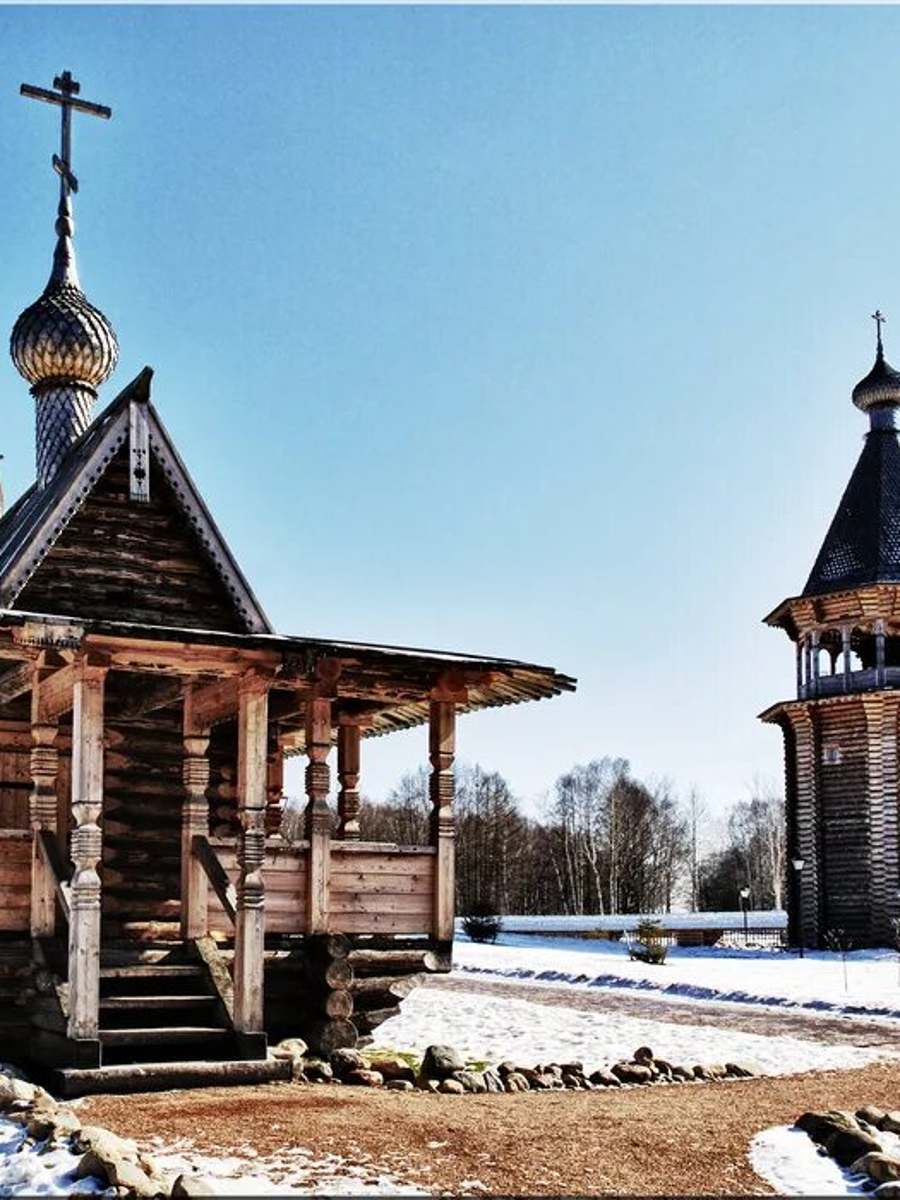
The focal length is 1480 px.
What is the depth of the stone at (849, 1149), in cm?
885.2
